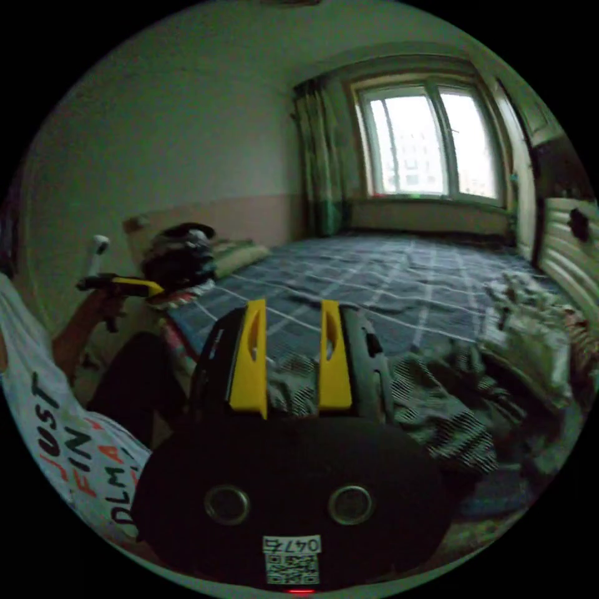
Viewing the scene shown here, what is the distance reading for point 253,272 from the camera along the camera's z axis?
152.6 centimetres

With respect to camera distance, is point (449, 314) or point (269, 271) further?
point (269, 271)

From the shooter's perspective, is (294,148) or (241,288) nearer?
(241,288)

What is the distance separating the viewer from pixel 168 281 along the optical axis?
1099 mm

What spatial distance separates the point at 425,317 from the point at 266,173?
2713mm

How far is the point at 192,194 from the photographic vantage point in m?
1.617

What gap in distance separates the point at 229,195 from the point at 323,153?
65.15 inches

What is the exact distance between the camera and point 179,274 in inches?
44.11

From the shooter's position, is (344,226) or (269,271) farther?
(344,226)

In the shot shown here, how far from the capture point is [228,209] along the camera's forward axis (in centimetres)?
197.6

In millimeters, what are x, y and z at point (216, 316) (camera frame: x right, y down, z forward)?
(-450, 65, 887)

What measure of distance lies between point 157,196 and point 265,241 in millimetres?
1585

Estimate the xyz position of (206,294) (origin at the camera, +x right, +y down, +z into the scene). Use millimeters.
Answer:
(-700, -79, 1211)

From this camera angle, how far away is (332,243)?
219.2cm

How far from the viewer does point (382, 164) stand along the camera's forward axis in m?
2.262

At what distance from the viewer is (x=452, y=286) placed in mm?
834

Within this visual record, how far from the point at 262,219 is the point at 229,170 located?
85.8cm

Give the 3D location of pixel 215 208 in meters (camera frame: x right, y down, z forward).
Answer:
(-1.047, -1.198, 1.860)

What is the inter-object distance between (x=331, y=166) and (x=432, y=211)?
5.589 feet

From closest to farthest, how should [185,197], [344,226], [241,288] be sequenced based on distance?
[241,288] < [185,197] < [344,226]

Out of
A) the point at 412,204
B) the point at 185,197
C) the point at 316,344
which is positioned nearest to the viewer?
the point at 316,344

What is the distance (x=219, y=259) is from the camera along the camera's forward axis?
155.6 centimetres

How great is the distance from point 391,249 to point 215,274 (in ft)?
5.775
